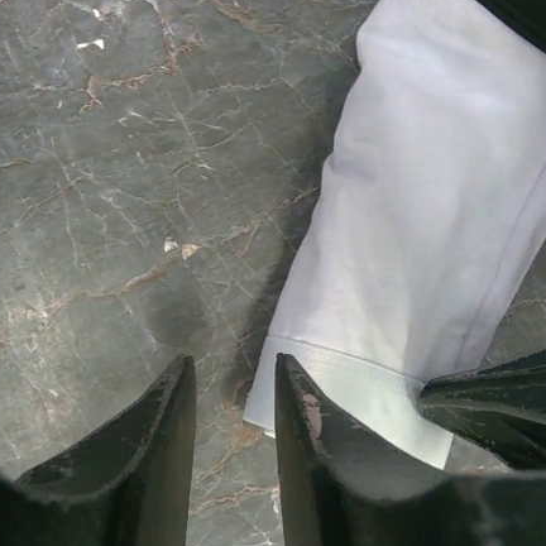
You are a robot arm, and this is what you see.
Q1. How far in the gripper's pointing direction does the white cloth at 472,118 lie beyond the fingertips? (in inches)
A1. I'd say 3.6 in.

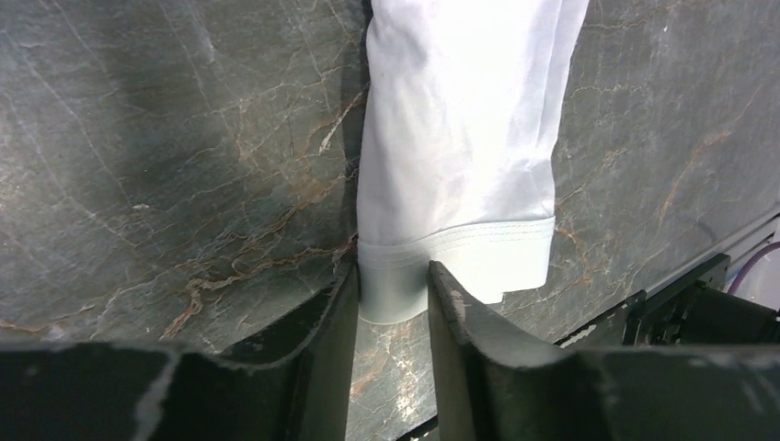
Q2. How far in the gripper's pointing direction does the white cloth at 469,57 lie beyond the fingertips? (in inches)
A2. I'd say 1.8 in.

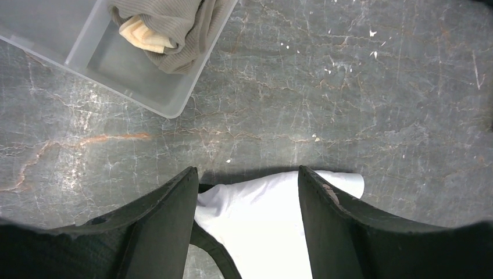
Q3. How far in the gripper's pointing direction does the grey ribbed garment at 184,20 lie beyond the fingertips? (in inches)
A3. I'd say 3.4 in.

